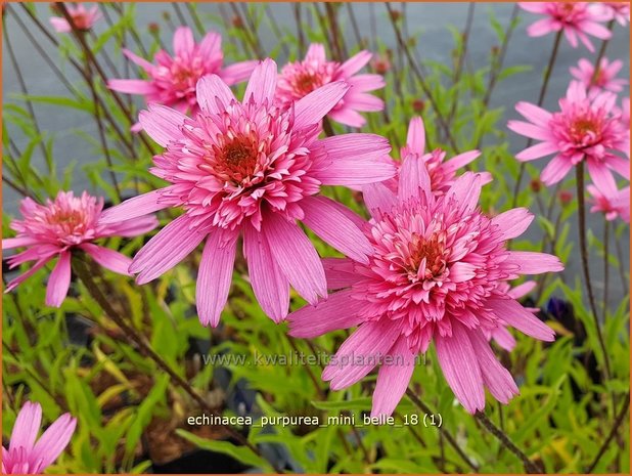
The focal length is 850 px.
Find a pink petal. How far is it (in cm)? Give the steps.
Position in the image: (266, 275)
Edge pixels: (247, 225), (281, 319)
Size in pixels = √((281 - 247)² + (319 - 225)²) = 100 px
Actual size ≈ 3.0 cm
Depth = focal length · actual size / size in pixels = 850 · 3.0 / 100 = 25.5 cm
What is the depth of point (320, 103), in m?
0.26
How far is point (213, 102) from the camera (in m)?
0.27
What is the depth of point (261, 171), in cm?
24.7
